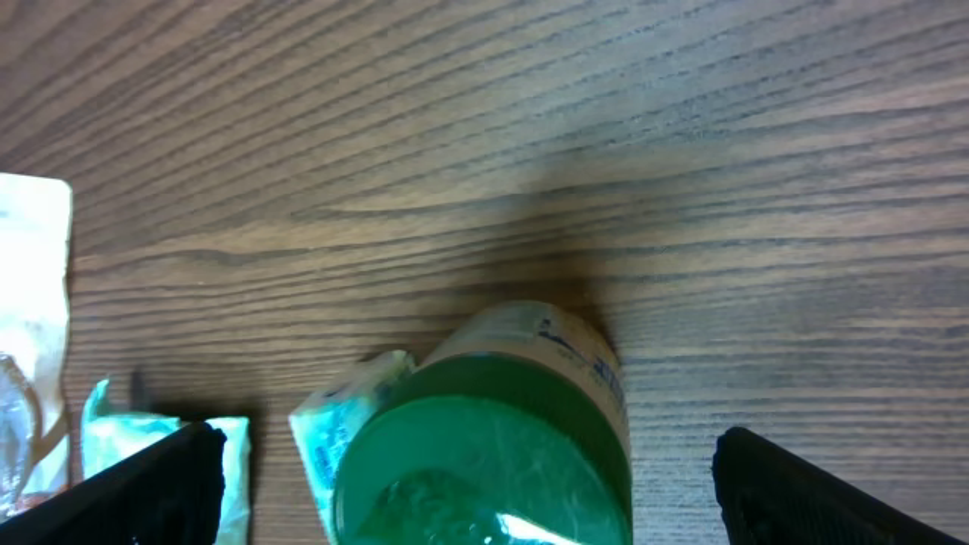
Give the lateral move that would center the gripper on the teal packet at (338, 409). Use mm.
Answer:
left 42
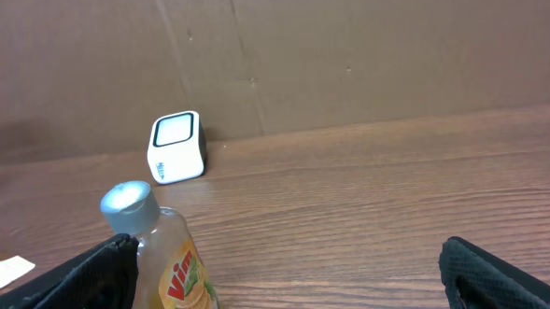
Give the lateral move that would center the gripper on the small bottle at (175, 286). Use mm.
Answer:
left 85
